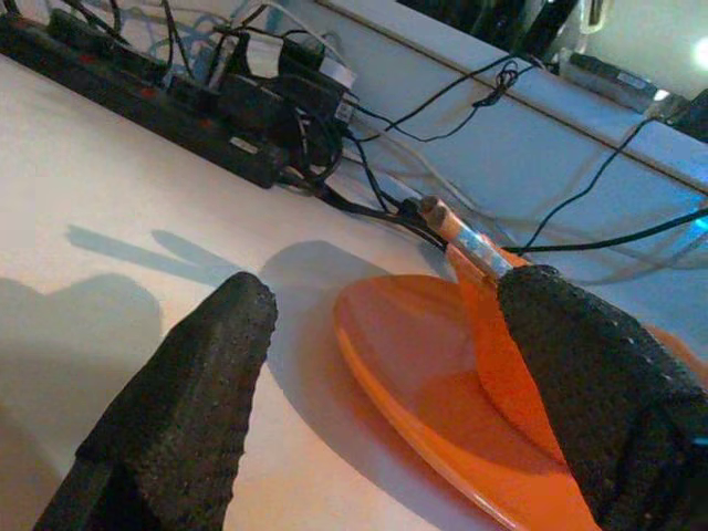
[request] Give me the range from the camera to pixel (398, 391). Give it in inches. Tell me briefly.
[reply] Seen from the camera, pixel (398, 391) lies at a depth of 7.4 inches.
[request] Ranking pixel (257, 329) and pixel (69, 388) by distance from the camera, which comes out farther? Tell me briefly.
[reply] Between pixel (257, 329) and pixel (69, 388), the greater distance from the camera belongs to pixel (69, 388).
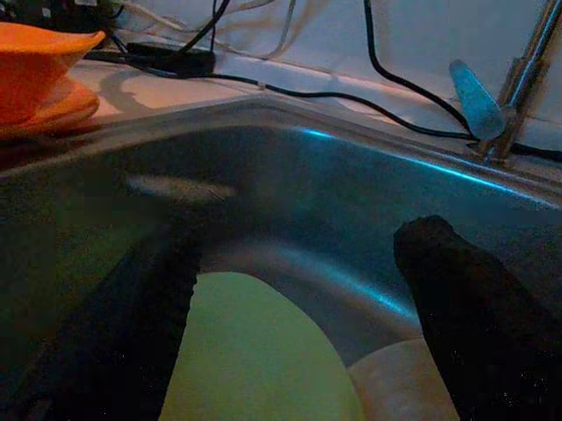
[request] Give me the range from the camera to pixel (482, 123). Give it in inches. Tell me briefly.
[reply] Seen from the camera, pixel (482, 123) lies at a depth of 11.5 inches.
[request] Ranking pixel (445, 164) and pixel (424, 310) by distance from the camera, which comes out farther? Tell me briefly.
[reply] Between pixel (445, 164) and pixel (424, 310), the greater distance from the camera belongs to pixel (445, 164).
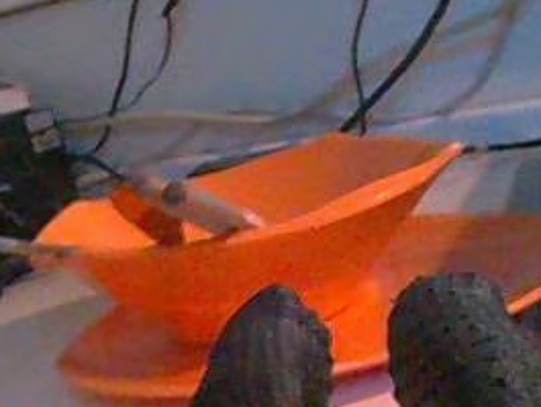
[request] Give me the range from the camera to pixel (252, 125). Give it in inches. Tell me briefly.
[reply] Seen from the camera, pixel (252, 125) lies at a depth of 29.0 inches.
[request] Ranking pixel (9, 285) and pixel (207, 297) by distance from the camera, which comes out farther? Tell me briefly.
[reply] Between pixel (9, 285) and pixel (207, 297), the greater distance from the camera belongs to pixel (9, 285).
